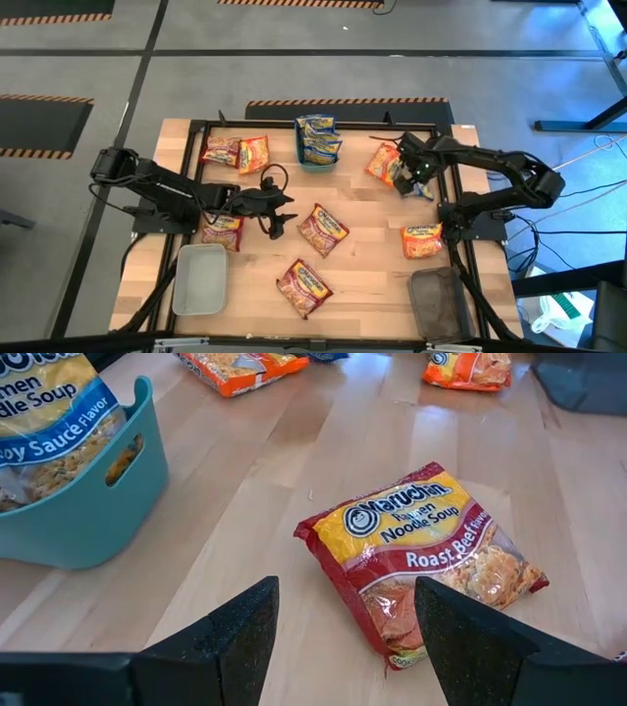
(1) Could you work out how far sideways the hand needs to shift to line up with the red packet located at (421, 564)? [cm]
Solution: Right 5.4 centimeters.
(2) After a 3.2 centimeters push forward along its pointing axis, is the end effector still shy of the red packet located at (421, 564)? Return a boolean.
Solution: True
